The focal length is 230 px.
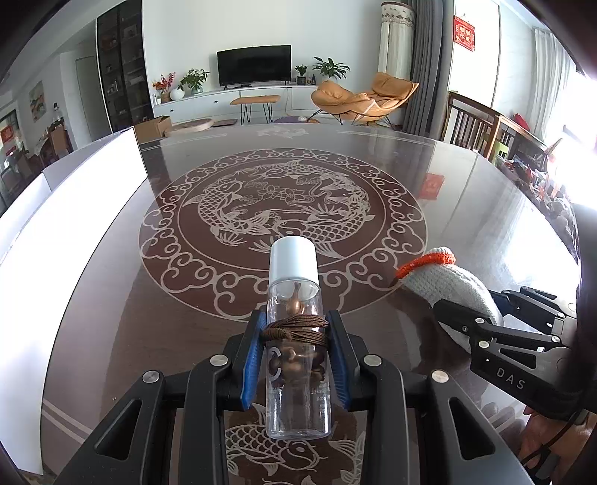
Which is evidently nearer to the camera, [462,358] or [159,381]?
[159,381]

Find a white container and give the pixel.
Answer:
(75,224)

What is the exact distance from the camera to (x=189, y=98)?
80.93 inches

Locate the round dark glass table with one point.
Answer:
[466, 187]

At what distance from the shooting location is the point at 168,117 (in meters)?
2.109

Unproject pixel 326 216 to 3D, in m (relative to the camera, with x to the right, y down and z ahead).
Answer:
(0.039, -0.047, 0.261)

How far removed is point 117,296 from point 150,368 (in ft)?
0.306

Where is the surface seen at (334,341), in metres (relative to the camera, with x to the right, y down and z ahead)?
(0.018, 0.036, 0.092)

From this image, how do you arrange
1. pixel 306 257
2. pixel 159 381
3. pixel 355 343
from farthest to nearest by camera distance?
pixel 306 257
pixel 355 343
pixel 159 381

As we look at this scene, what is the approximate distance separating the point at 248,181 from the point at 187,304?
0.205m

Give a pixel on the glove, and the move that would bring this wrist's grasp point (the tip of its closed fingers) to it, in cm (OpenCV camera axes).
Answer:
(448, 284), offset (12.1, -1.4, 1.8)

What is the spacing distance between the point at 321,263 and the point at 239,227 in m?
0.101

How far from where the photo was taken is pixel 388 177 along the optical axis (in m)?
0.337

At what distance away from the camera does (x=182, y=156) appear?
1.335 ft

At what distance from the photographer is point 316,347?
0.322 ft

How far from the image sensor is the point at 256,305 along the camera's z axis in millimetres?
185

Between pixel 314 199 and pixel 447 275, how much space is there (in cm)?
18.8

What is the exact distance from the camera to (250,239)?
236 mm

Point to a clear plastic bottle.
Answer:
(295, 299)

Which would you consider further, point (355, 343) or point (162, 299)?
point (162, 299)

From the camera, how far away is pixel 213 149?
0.419 metres
